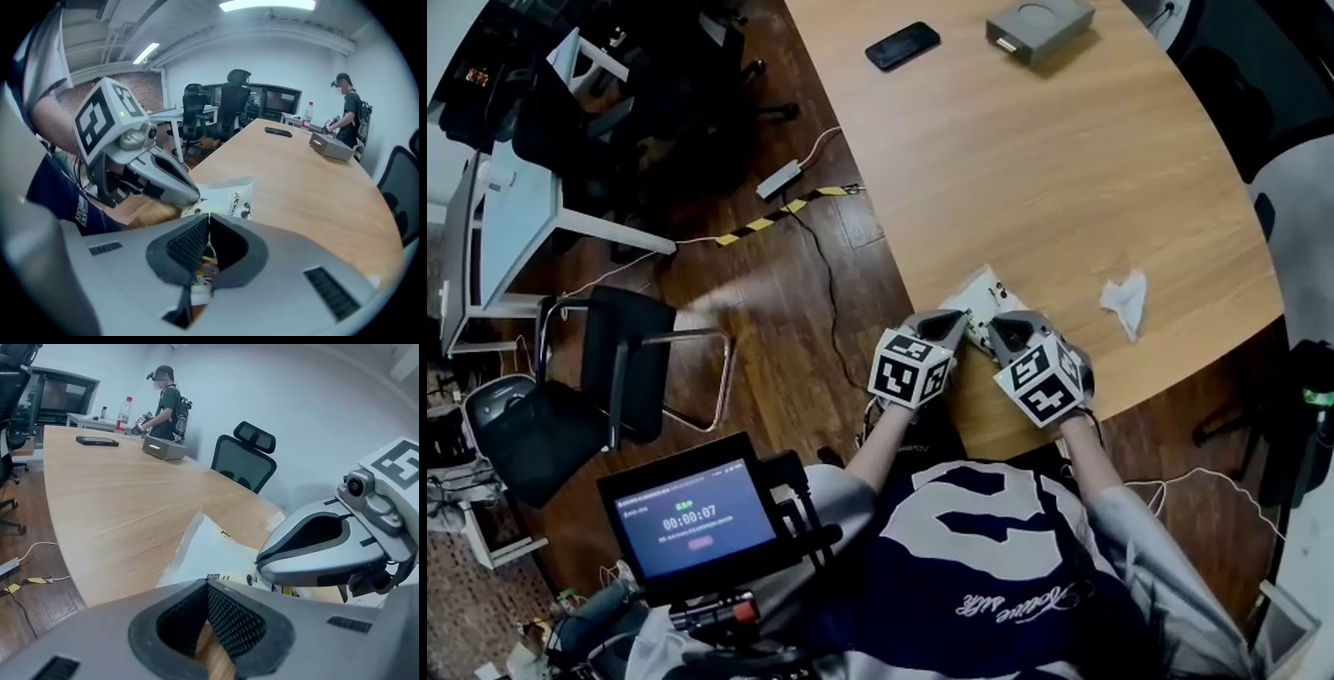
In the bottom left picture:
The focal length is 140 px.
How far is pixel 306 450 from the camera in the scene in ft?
3.83

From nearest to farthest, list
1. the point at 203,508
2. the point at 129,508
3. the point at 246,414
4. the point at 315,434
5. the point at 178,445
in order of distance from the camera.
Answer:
the point at 129,508
the point at 203,508
the point at 178,445
the point at 315,434
the point at 246,414

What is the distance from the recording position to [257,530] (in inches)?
11.98

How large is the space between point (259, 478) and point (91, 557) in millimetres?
1156

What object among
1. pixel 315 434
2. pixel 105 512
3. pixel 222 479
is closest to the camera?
pixel 105 512

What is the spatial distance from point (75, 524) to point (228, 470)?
1.06 meters

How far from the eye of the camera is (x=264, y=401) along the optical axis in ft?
4.03

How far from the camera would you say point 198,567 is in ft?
0.40

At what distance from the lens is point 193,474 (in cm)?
50.8

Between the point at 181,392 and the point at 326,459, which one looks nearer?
the point at 326,459

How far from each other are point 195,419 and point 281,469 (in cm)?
127.3

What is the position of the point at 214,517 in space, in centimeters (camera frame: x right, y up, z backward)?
(1.0, -1.0, -27.0)

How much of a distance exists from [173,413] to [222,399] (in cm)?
68.3

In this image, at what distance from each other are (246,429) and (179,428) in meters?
0.74

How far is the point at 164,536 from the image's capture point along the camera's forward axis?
0.536 feet

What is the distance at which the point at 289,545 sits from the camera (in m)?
0.13

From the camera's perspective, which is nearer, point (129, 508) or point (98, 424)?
point (129, 508)

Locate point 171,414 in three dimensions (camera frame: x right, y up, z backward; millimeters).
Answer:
(-379, 1010, -1207)

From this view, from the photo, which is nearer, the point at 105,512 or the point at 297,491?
the point at 105,512

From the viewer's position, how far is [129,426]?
6.305 feet

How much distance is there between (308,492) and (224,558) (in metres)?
1.53

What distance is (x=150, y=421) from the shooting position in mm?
1132

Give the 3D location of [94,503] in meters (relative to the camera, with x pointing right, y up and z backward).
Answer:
(-0.153, 0.011, -0.149)
